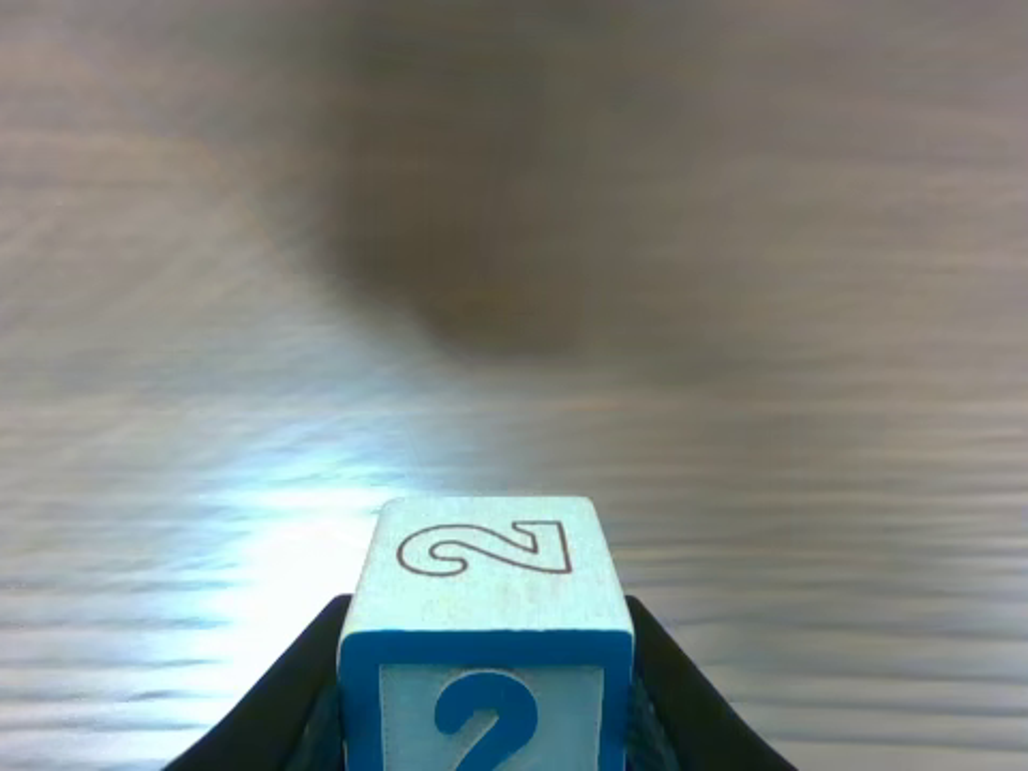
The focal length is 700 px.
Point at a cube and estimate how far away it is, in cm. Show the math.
Position in the image: (489, 632)
Endpoints: (341, 633), (632, 633)
Span in the image = 632 - 341 = 291 px
True span: about 2.9 cm
Depth = focal length * true span / span in the image = 700 * 2.9 / 291 = 7.0 cm
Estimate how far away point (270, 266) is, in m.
0.15
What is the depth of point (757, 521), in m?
0.17
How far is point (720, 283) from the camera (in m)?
0.16
